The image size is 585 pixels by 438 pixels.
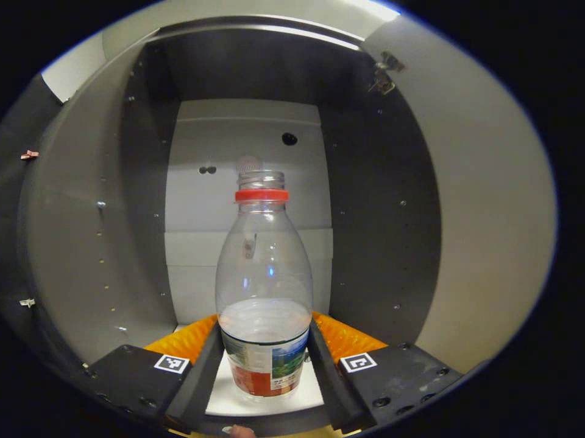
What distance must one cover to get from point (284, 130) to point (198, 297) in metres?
0.461

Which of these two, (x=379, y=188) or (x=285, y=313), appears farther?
(x=379, y=188)

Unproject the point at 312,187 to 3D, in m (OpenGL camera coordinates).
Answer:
(0.046, 0.079, -0.421)

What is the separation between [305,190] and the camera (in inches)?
16.34

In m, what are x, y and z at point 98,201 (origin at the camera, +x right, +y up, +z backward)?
(-0.187, 0.022, -0.118)

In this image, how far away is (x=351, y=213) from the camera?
1.162 ft

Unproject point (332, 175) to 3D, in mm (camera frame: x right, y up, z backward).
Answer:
(90, 108, -415)

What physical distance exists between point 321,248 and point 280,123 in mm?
342

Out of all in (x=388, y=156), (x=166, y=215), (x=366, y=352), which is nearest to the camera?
(x=366, y=352)

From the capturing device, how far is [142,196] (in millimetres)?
223

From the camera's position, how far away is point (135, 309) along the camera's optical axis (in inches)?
6.42

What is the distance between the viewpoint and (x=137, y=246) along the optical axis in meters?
0.204

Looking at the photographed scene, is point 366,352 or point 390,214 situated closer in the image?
point 366,352

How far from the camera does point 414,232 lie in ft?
0.695

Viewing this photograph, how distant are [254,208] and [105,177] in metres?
0.179

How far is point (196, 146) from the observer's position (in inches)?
13.86

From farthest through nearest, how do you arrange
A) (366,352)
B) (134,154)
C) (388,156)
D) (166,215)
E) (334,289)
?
(334,289)
(166,215)
(388,156)
(134,154)
(366,352)

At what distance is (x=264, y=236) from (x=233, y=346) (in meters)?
0.079

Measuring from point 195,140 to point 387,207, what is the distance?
399 mm

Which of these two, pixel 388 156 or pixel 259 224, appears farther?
pixel 388 156

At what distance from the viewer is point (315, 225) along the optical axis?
0.414m

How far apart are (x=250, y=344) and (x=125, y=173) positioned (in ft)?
0.824

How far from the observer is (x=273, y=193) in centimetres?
10.0
